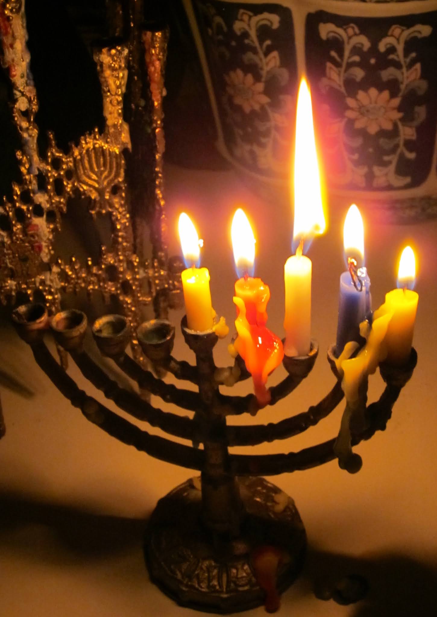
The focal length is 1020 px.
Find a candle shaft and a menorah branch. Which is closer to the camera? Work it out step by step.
Candle shaft: pixel (297, 305), depth ≈ 34.9 cm
Menorah branch: pixel (328, 446), depth ≈ 39.4 cm
Depths: 34.9 < 39.4
Closer: candle shaft
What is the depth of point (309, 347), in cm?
36.2
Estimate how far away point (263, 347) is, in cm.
35.3
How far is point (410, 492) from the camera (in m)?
0.45
